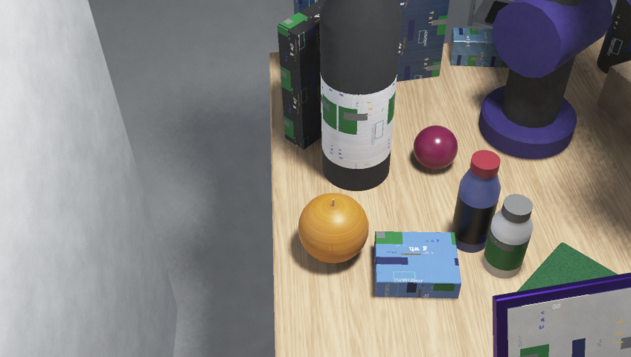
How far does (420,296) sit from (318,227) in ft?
0.45

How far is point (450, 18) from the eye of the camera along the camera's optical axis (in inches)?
95.28

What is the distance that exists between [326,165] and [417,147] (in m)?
0.12

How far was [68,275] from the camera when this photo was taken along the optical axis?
86.1cm

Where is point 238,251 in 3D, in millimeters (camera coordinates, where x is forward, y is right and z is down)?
(1704, -192, 181)

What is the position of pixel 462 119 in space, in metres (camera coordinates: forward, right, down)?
(0.960, 0.206, -0.083)

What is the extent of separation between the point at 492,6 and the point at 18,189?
204.5 centimetres

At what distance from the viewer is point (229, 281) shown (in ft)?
5.38

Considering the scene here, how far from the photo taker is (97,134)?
102.3 centimetres

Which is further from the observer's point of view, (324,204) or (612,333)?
(324,204)

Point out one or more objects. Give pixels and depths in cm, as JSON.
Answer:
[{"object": "ball", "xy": [435, 147], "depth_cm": 85.1}]

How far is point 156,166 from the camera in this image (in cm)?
192.4

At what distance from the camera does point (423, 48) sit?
98.7cm

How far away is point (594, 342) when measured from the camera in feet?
1.80

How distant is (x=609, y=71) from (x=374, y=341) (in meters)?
0.51

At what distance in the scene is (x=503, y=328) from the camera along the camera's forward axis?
1.746ft
